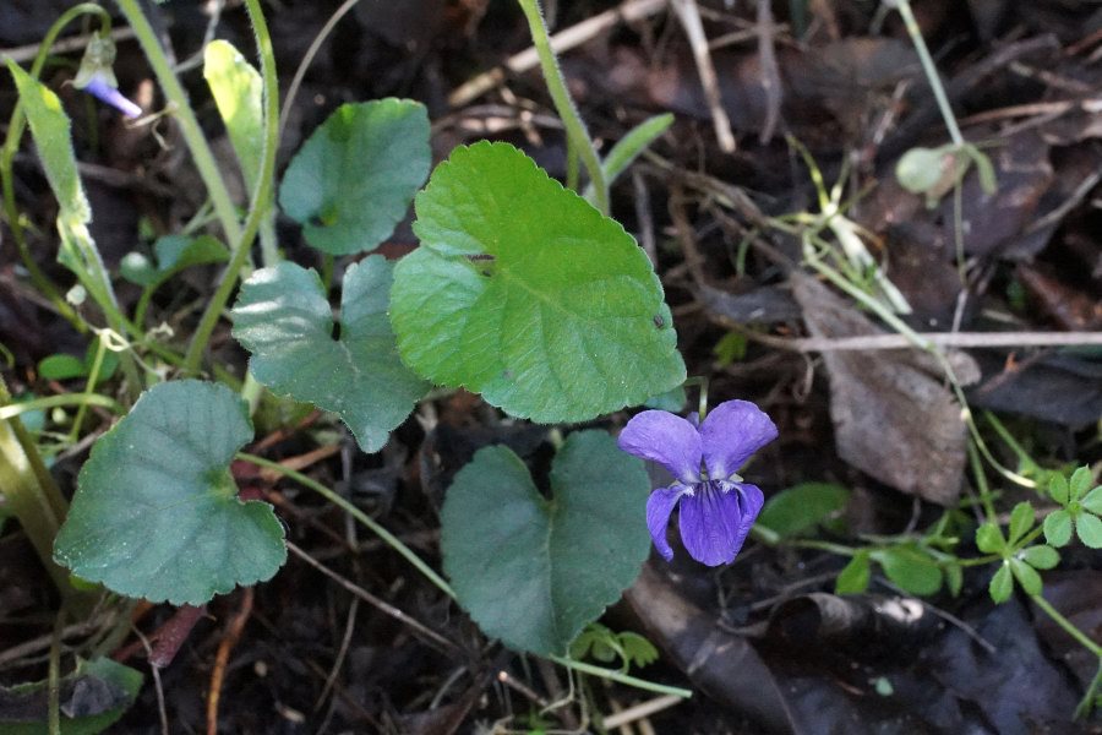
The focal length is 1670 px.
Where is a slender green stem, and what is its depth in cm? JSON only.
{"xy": [358, 516], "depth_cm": 23.7}
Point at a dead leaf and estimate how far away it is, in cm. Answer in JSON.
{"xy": [887, 403], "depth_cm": 26.2}
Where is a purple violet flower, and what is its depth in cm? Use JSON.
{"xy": [702, 475], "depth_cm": 20.9}
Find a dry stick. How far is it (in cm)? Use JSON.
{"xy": [374, 600], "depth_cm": 24.0}
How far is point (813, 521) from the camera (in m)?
0.26
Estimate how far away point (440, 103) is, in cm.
29.0
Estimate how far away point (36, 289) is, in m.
0.27
